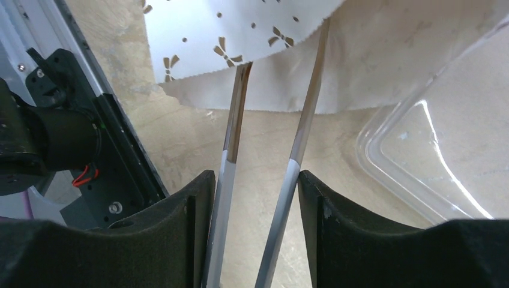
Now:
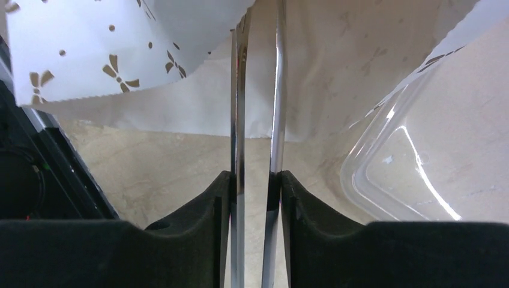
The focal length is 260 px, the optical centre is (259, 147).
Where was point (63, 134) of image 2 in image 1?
[116, 100]
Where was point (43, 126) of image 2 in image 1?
[101, 92]
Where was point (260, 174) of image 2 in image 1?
[283, 143]
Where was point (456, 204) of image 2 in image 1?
[468, 182]
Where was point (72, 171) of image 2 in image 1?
[122, 131]
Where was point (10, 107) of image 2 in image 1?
[77, 75]
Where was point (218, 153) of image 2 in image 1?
[245, 122]
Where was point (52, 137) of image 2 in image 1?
[107, 101]
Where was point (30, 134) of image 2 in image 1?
[91, 97]
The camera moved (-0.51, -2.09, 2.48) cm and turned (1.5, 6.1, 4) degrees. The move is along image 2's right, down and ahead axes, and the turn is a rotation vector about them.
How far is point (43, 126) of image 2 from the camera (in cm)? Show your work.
Match in image 1: (101, 92)
Lens distortion: small
Without the rotation = (101, 92) rotated by (-1.5, -6.1, -4) degrees = (58, 108)
Parallax in y = 108 - 126 = -18 px
Pixels from centre = 108 - 147 = -39 px
Depth = (focal length * move down - pixels from centre * move ahead) / parallax = (260 * (-2.09) - (-39) * 2.48) / (-18) = (-543.4 - (-96.72)) / (-18) = -446.68 / (-18) = 24.8 cm
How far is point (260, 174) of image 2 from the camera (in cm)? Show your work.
Match in image 1: (283, 143)
Lens distortion: small
Without the rotation = (283, 143) rotated by (-1.5, -6.1, -4) degrees = (255, 149)
Parallax in y = 149 - 174 = -25 px
Pixels from centre = 149 - 147 = 2 px
Depth = (focal length * move down - pixels from centre * move ahead) / parallax = (260 * (-2.09) - 2 * 2.48) / (-25) = (-543.4 - 4.96) / (-25) = -548.36 / (-25) = 21.9 cm
